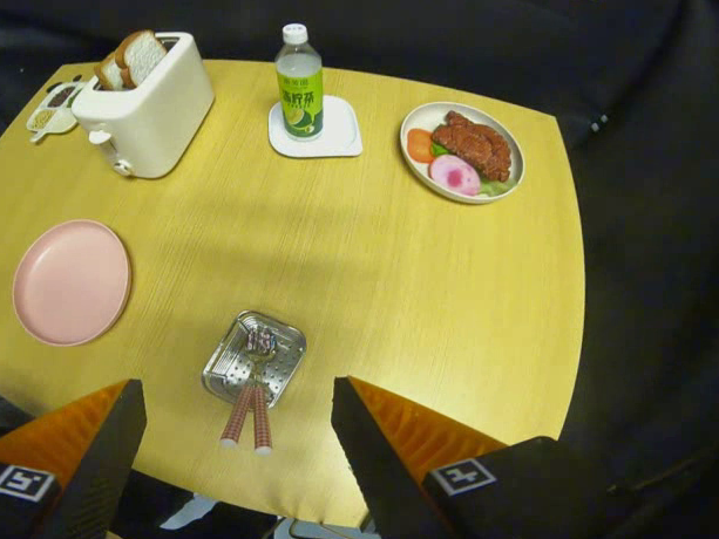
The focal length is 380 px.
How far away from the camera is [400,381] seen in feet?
1.420

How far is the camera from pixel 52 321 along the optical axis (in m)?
0.399

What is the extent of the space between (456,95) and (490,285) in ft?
1.280

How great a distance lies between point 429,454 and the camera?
0.332 ft

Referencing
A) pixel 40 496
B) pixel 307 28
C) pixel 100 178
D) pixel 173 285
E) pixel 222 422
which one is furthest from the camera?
pixel 307 28

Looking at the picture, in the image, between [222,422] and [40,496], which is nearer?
[40,496]

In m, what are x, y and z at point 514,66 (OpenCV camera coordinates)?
(0.340, -0.426, 0.610)

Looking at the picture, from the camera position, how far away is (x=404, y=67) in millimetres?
665

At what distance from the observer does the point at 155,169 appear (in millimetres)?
480

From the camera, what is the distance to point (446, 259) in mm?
494

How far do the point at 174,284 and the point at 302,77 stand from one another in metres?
0.344

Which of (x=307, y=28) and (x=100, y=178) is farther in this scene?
(x=307, y=28)

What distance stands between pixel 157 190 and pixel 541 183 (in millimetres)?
598

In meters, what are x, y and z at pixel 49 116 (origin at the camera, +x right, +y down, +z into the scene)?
(-0.611, -0.364, 0.535)

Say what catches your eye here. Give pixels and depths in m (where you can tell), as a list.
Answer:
- wooden table [395, 297]: 0.471 m
- white toaster [151, 109]: 0.395 m
- wire cutlery holder [251, 357]
- pink plate [72, 281]: 0.426 m
- bottle [300, 83]: 0.421 m
- white coaster [337, 130]: 0.552 m

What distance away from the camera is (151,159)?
460 mm

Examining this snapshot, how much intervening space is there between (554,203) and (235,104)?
56.1 centimetres

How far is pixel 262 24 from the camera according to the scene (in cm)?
57.3
